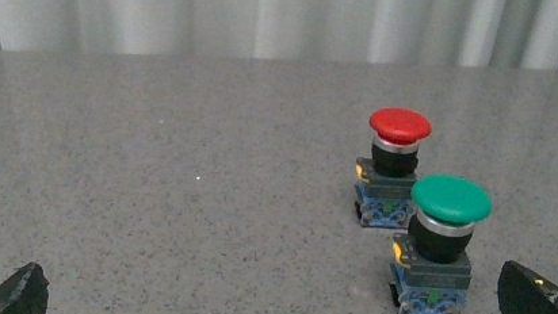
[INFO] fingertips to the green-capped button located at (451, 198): 19.9 cm
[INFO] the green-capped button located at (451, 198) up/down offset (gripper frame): 8.2 cm down
